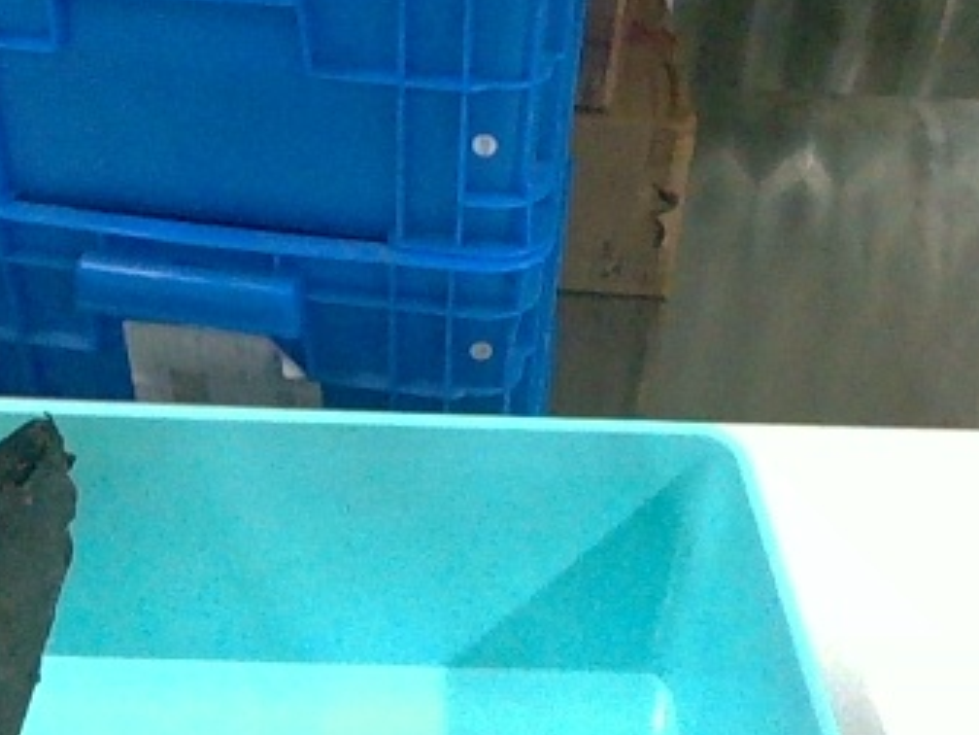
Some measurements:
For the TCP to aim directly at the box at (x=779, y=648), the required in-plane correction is seven centimetres to the right and seventeen centimetres down.
